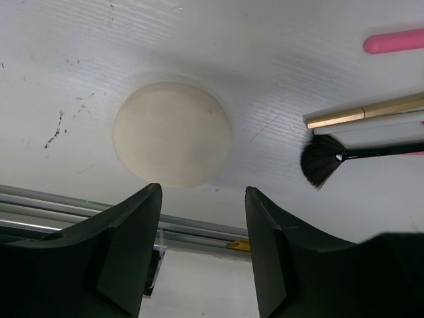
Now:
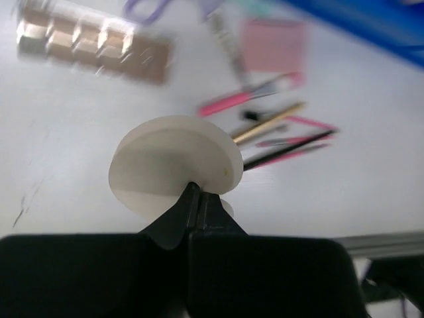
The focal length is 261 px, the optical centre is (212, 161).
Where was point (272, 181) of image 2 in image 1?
[408, 177]
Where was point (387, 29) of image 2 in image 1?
out of view
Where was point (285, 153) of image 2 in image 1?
out of view
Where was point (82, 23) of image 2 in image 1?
out of view
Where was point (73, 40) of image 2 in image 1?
out of view
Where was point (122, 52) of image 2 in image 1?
out of view
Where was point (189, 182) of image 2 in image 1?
moved
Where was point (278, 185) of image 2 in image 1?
[412, 184]
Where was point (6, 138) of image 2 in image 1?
[46, 9]
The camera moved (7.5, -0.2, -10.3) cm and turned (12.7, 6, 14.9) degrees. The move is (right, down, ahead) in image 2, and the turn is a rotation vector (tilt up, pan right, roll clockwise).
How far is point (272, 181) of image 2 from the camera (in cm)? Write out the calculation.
Same point in image 1: (408, 177)
Lens distortion: small
Without the rotation = (408, 177) rotated by (-12.7, -6, -14.9) degrees = (376, 187)
Parallax in x = 376 - 272 = 104 px
Pixels from centre = 376 - 212 = 164 px
Depth = (focal length · move right - pixels from centre · move ahead) / parallax = (261 · 7.5 - 164 · (-10.3)) / 104 = (1957.5 - (-1689.2)) / 104 = 3646.7 / 104 = 35.1 cm
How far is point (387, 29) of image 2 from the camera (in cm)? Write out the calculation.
Same point in image 1: out of view, so can't triangulate
Estimated depth ≈ 23.6 cm
